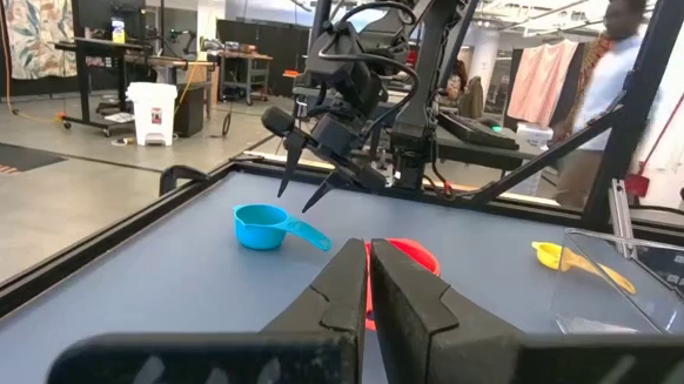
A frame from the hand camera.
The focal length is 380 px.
Seen from the camera, which is farther off, the point at (215, 130) or the teal cup at pixel (268, 227)?

point at (215, 130)

Which of the two, the point at (302, 238) or the point at (174, 316), is further from the camera?

point at (302, 238)

For my depth test, please say which of the point at (212, 238) and the point at (65, 332) is the farther object.

point at (212, 238)

The point at (437, 290) — depth, in cm? Roughly is fine. Digits only.

7

What distance is the point at (95, 163) from the camera at, in cm? Roughly is fine. Digits only.

340

Please determine how far apart the point at (65, 332) and the teal cup at pixel (268, 227) are. Give it in cm. Roughly is fine. Digits only.

23

